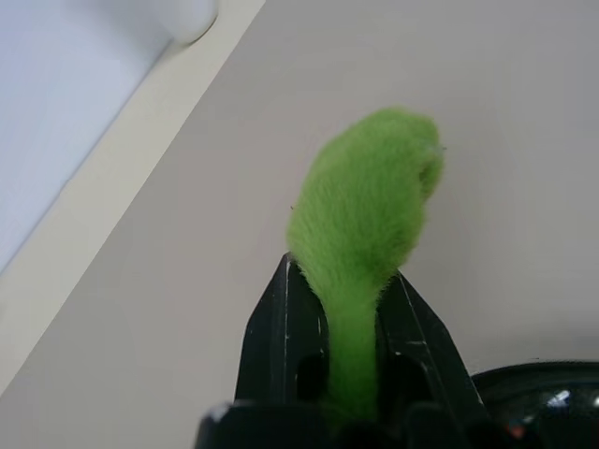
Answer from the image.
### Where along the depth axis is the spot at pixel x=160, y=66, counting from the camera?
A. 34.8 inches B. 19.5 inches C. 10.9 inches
B.

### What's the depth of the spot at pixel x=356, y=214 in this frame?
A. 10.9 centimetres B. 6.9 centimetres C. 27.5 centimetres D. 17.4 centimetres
B.

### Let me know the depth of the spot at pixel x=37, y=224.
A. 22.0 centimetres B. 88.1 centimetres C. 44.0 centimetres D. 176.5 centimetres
C.

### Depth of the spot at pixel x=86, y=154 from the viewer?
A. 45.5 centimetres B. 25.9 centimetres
A.

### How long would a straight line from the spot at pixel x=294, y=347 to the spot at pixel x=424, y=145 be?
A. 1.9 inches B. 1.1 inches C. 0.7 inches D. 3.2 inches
A.

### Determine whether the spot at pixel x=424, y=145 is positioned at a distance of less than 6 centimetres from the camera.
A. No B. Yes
A.

